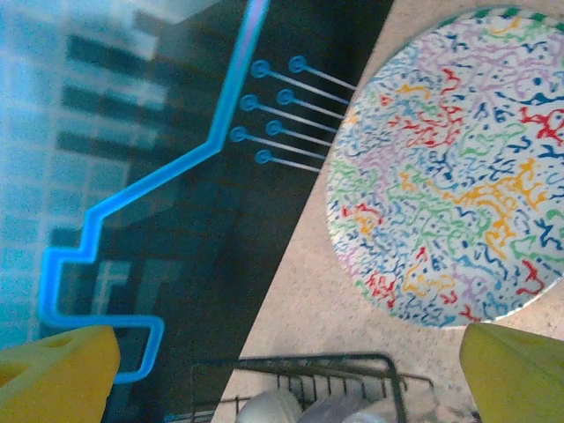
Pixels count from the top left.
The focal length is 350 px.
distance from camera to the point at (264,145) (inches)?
16.2 inches

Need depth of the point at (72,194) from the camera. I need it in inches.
14.0 inches

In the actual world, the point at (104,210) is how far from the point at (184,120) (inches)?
5.2 inches

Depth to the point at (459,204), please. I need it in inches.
10.7 inches

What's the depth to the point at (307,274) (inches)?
17.8 inches

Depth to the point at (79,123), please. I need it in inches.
12.8 inches

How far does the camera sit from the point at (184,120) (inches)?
14.2 inches

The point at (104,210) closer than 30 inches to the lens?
yes

